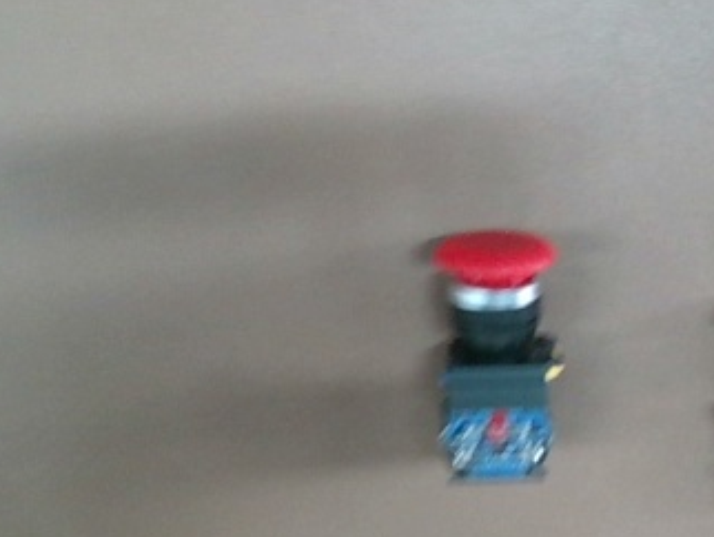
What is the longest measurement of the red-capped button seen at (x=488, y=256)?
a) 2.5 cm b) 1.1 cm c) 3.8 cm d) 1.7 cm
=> c)
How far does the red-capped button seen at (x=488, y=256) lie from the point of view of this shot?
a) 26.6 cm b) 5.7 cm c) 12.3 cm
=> a)
